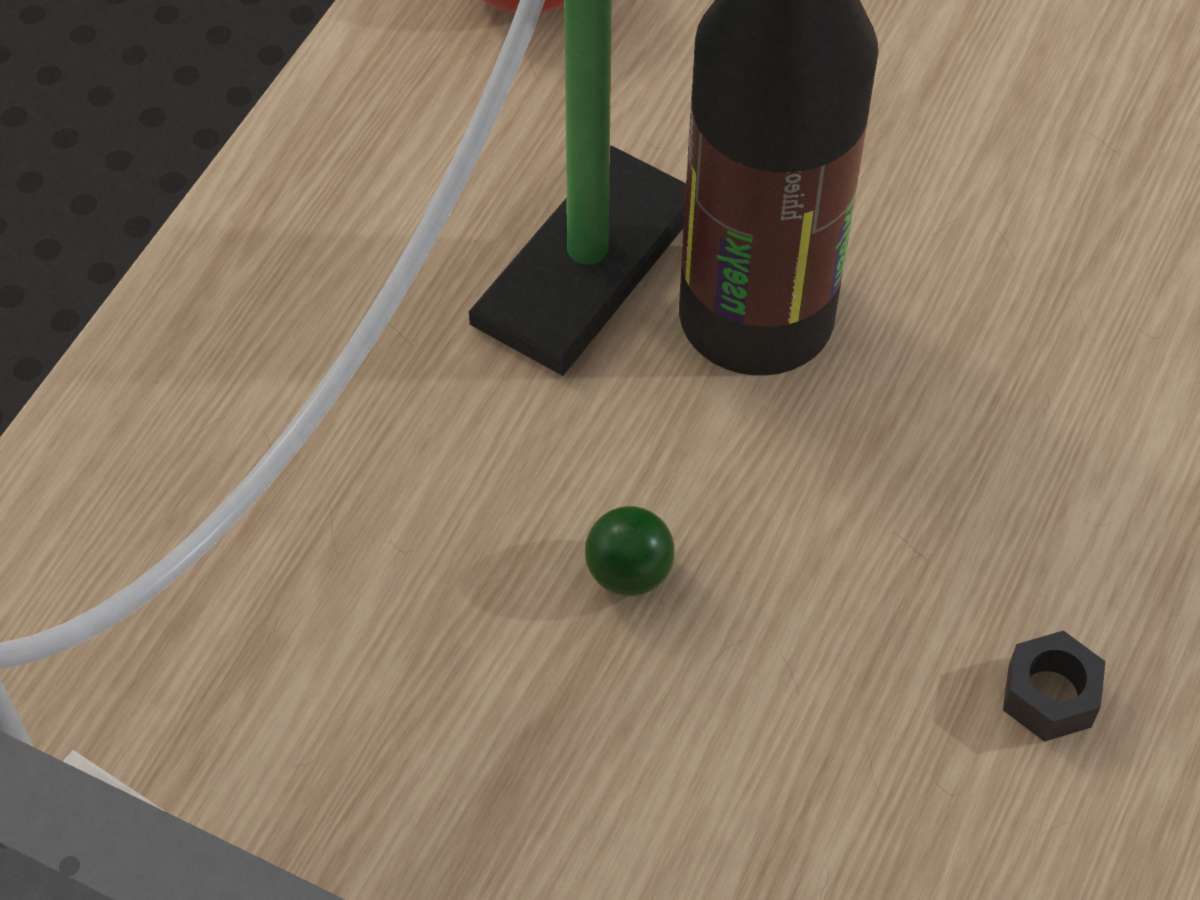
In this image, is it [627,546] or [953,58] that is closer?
[627,546]

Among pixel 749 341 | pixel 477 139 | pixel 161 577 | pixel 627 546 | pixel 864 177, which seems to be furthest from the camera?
pixel 864 177

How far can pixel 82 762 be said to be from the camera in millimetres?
919

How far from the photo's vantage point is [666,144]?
1122mm

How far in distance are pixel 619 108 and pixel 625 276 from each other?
0.396 feet

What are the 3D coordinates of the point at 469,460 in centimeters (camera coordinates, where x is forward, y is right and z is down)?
(101.8, -6.0, 0.5)

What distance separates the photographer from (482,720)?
0.947 metres

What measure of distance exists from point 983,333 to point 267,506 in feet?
1.152

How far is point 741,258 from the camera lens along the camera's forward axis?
972 millimetres

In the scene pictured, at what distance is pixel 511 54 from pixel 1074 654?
349 mm

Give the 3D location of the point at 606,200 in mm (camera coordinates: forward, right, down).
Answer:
(1028, 3, -117)

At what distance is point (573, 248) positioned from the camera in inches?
41.54

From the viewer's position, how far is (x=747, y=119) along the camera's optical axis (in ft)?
2.941

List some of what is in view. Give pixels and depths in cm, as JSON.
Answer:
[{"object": "ball", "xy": [629, 551], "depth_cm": 95.0}]

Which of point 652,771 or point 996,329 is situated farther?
point 996,329

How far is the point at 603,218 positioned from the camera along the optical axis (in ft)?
3.401

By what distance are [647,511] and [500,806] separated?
144 millimetres

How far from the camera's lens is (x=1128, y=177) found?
3.647ft
